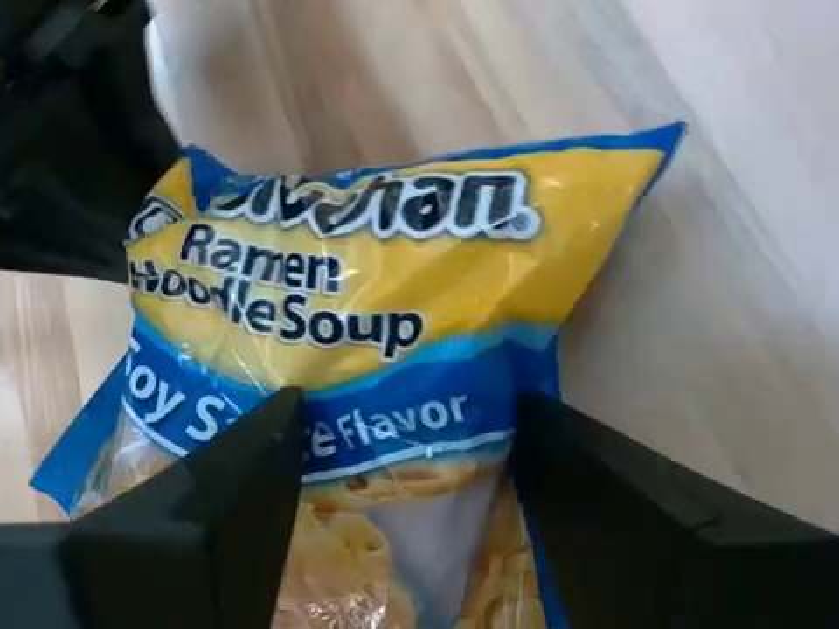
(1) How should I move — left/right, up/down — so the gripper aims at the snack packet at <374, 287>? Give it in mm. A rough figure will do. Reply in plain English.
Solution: The alignment correction needed for the snack packet at <374, 287> in the gripper's frame is 7 mm left and 26 mm up.
